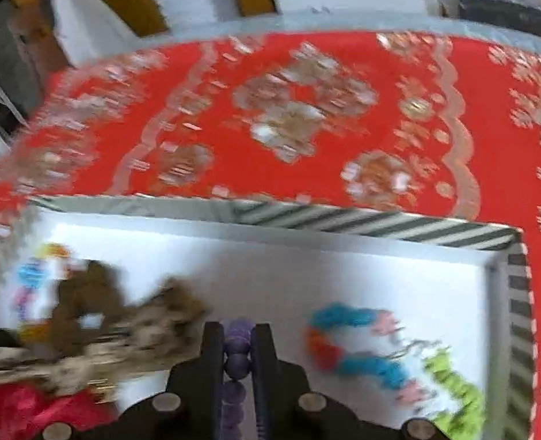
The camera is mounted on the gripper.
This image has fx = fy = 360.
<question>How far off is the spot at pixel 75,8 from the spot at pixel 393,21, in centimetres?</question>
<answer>88.2 centimetres</answer>
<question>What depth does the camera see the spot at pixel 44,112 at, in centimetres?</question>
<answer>44.1 centimetres</answer>
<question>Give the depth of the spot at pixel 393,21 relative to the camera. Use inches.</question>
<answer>14.5 inches</answer>
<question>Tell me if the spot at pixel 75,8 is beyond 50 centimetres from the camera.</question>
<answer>yes</answer>
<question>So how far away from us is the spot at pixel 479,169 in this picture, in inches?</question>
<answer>8.3 inches</answer>
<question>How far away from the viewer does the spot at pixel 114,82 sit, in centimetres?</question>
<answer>41.7 centimetres</answer>
